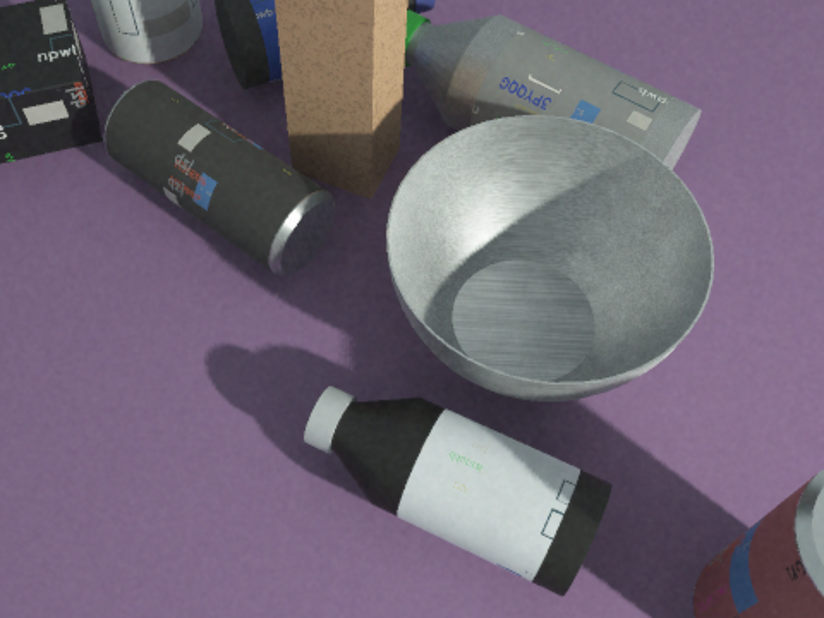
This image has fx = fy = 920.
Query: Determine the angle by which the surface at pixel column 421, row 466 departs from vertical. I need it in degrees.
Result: 66 deg
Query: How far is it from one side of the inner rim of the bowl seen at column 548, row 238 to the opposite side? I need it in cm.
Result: 15.0 centimeters
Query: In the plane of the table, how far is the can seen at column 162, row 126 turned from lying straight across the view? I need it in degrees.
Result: 37 deg
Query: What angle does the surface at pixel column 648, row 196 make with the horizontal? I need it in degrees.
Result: 74 deg
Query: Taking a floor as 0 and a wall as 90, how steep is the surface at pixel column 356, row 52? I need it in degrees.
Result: 90 deg
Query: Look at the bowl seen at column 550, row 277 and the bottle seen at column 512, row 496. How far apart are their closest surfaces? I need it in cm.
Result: 1.6 centimeters
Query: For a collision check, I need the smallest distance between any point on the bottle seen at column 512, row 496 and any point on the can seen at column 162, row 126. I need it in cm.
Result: 7.9 centimeters
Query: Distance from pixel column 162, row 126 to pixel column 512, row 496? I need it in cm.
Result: 27.3 centimeters
